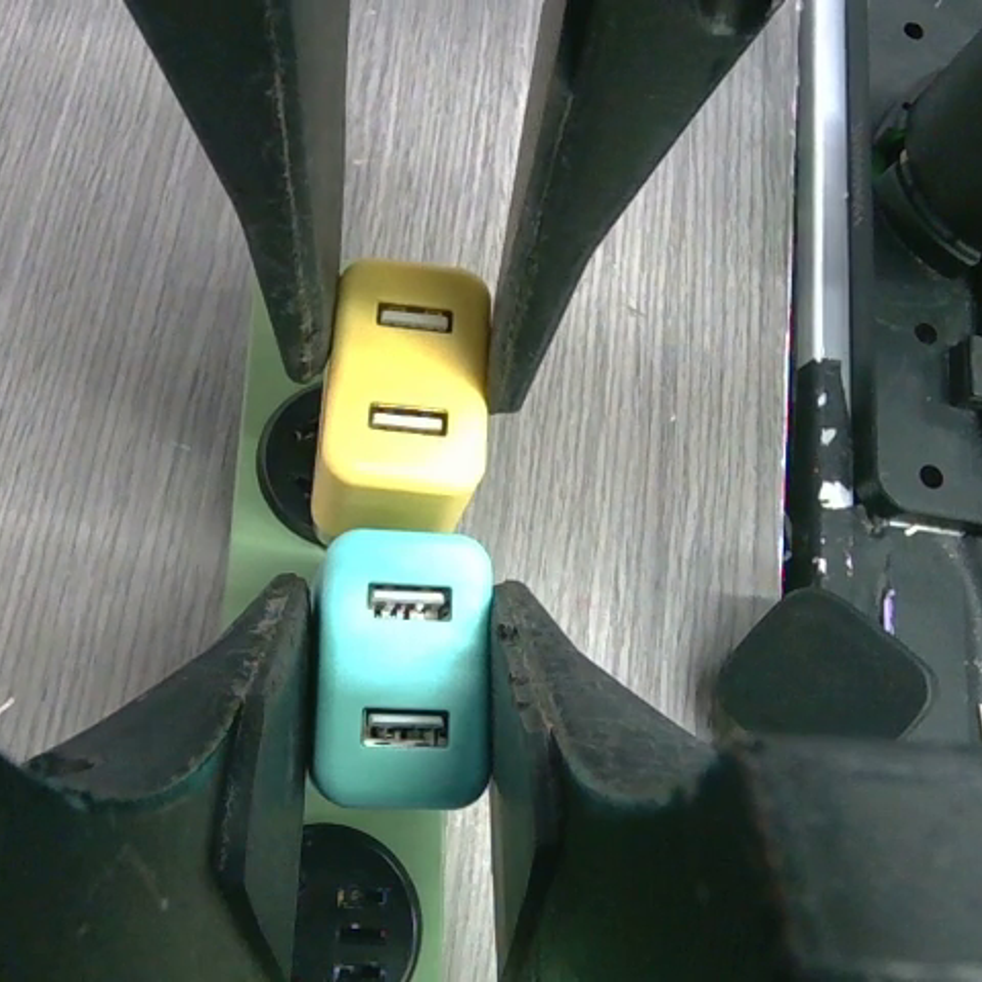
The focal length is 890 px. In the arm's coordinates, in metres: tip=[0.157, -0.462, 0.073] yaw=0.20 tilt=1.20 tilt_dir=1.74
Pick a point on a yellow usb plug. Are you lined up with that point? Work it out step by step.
Yellow usb plug: pixel (399, 469)
Spot straight below the gripper: (394, 602)
Gap right in the image ≈ -0.001 m
Gap up in the image ≈ 0.015 m
Image right, in the arm's axes = (cos(yaw), sin(yaw)) = (cos(0.20), sin(0.20)) = (0.980, 0.199)
Image up, in the arm's axes = (-sin(yaw), cos(yaw)) = (-0.199, 0.980)
Move = gap right * image right + gap up * image up = -0.001 * (0.980, 0.199) + 0.015 * (-0.199, 0.980) = (-0.004, 0.015) m
Goal = tip + move = (0.157, -0.462) + (-0.004, 0.015) = (0.153, -0.447) m
Length of the move = sqrt((-0.004)^2 + 0.015^2) = 0.016 m
Lined up (within 0.02 m)? 0.016 < 0.02, so yes
